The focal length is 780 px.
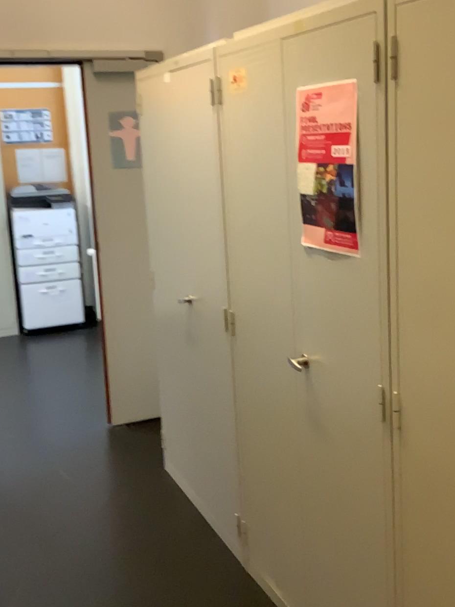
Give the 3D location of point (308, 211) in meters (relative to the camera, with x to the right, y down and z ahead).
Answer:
(0.22, -0.25, 2.14)

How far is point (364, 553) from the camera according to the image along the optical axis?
6.87 ft

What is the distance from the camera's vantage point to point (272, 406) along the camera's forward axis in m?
2.56

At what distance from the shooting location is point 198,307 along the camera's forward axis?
10.2 ft

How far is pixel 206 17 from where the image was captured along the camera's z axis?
13.8 feet

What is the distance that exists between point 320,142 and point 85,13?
2.46 metres

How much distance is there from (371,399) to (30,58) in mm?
2775

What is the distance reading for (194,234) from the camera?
9.92 feet

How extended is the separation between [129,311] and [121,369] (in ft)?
1.15

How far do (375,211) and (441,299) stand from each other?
0.31 m

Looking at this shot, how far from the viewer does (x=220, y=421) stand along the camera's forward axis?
304 cm

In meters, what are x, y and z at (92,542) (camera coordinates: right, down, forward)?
(-0.55, 0.97, 3.22)

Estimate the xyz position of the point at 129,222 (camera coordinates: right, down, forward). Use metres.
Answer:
(-0.57, -0.46, 4.50)

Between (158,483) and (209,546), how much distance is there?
69 cm

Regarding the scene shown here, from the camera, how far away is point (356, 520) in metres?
2.10

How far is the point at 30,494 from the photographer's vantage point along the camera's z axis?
145 inches

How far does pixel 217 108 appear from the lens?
271cm
